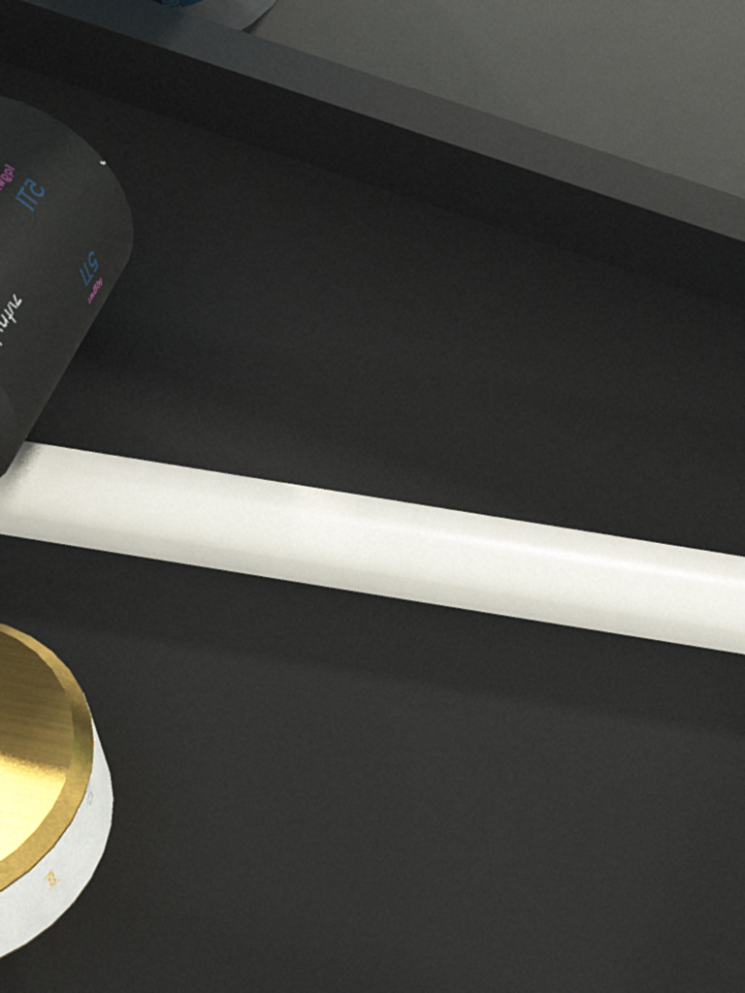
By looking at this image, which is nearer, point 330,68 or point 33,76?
point 330,68

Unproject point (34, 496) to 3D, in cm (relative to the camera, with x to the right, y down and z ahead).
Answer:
(-8.7, 0.0, 63.8)

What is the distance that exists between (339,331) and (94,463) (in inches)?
3.02

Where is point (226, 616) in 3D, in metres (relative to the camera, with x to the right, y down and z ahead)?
(-0.039, 0.032, 0.661)

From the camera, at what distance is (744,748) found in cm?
65.7

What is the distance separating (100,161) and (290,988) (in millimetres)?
220

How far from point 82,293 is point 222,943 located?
0.18 m

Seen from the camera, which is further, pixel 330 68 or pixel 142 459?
pixel 142 459

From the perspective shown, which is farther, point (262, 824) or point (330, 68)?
point (262, 824)

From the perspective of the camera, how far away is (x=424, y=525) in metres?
0.64

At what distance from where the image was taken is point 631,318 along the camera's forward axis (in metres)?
0.67

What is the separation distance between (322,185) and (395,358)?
0.05m

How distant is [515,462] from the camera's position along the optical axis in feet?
2.18

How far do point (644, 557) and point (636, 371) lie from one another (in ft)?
0.19

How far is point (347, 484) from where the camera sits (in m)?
0.67

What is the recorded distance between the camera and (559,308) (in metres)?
0.67

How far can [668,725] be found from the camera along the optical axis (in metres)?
0.66

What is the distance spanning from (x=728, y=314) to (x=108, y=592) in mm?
182

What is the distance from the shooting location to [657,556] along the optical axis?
0.64 m

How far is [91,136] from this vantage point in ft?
2.21

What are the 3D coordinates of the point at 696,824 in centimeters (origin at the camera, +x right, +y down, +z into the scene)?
(8.5, 8.6, 65.5)
